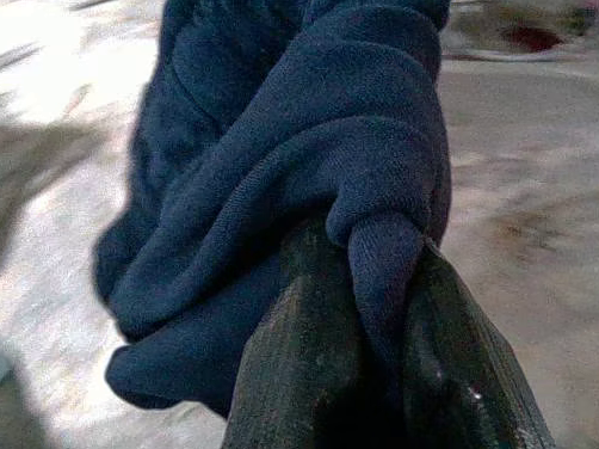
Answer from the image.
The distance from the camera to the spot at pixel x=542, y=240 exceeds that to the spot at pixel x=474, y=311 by 93 cm.
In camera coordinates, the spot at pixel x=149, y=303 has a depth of 11 cm.
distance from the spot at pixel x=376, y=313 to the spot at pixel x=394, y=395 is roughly 1 cm
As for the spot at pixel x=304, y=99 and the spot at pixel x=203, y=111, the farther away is the spot at pixel x=203, y=111.
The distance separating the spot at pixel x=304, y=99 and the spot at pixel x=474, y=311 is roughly 5 cm.
